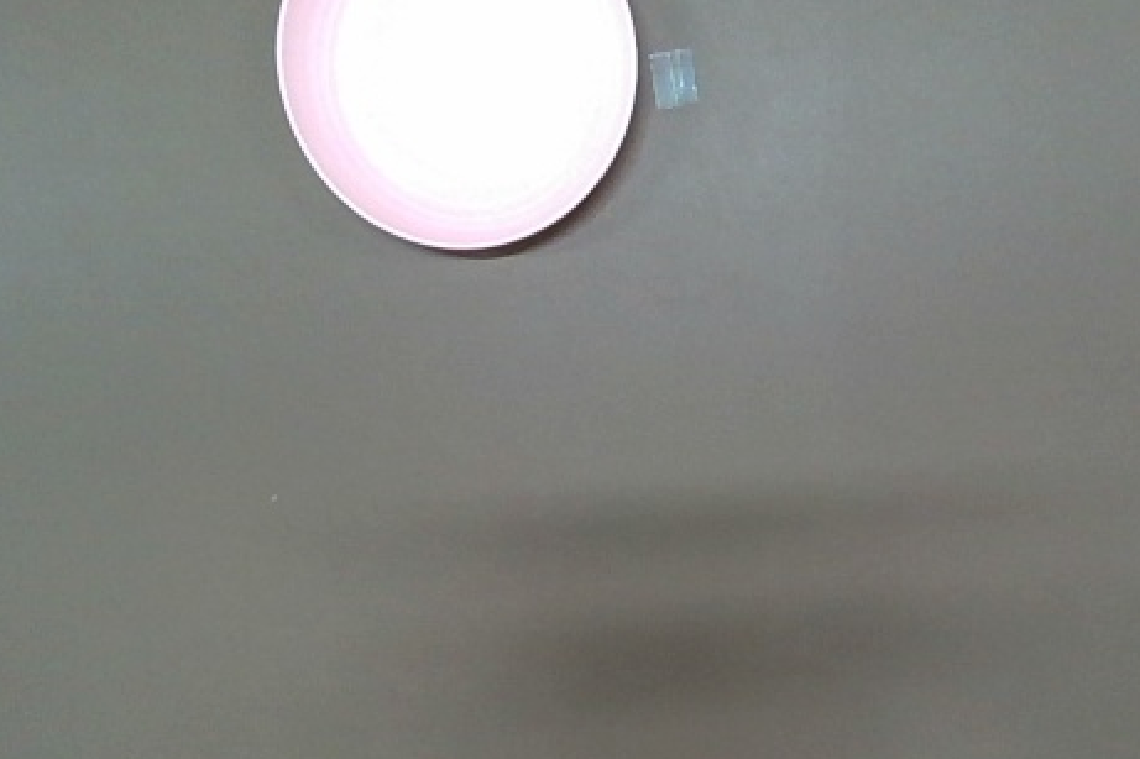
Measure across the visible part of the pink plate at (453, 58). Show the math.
Real span ~ 19.9 cm
Edge pixels: (278, 59), (639, 59)
Apparent span = 639 - 278 = 361 px
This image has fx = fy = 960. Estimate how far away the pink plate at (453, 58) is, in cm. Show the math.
Distance from the camera = focal length * real span / apparent span = 960 * 19.9 / 361 = 52.9 cm
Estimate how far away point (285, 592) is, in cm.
60.5
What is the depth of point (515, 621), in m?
0.604
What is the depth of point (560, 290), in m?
0.565
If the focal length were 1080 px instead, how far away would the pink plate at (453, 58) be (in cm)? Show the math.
Distance from the camera = focal length * real span / apparent span = 1080 * 19.9 / 361 = 59.5 cm
